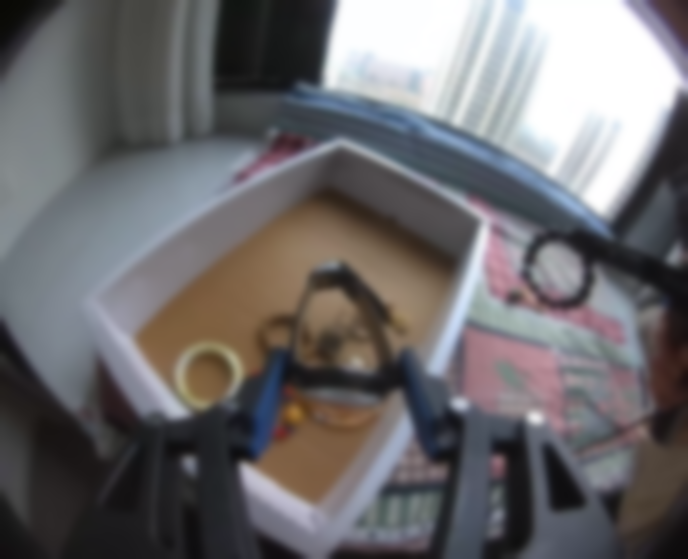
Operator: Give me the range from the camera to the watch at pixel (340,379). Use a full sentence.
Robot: Looking through the camera, the watch at pixel (340,379) is about 10.0 cm away.
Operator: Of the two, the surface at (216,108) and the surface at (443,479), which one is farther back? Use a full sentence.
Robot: Between the surface at (216,108) and the surface at (443,479), the one lying at greater depth is the surface at (216,108).
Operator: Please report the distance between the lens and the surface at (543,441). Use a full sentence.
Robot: In this image, the depth of the surface at (543,441) is roughly 5.0 cm.
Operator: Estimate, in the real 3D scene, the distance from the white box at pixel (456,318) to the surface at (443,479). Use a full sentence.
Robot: The white box at pixel (456,318) and the surface at (443,479) are 18.0 cm apart.
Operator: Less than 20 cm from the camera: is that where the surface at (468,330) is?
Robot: no
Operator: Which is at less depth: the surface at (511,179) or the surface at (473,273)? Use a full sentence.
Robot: Checking the surface at (511,179) against the surface at (473,273), the one with less depth is the surface at (473,273).
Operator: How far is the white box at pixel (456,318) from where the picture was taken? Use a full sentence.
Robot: From the lens, the white box at pixel (456,318) is about 24.4 cm away.
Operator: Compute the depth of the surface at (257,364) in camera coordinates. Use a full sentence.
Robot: The distance from the camera to the surface at (257,364) is 27.6 cm.
